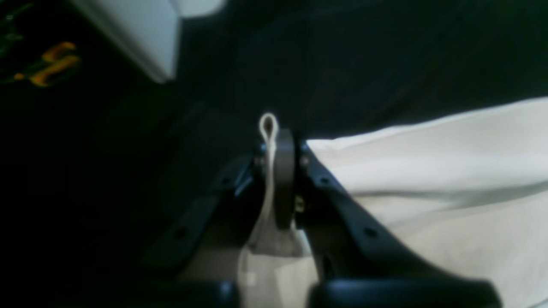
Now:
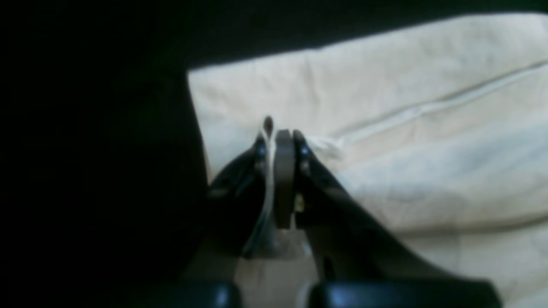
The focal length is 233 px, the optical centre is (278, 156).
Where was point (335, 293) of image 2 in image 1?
on the gripper
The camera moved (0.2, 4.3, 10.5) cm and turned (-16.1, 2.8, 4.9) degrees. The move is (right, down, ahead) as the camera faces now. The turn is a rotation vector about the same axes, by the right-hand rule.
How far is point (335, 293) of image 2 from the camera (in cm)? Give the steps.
In image 1: it moves with the camera, so can't triangulate
Estimated depth ≈ 4.5 cm
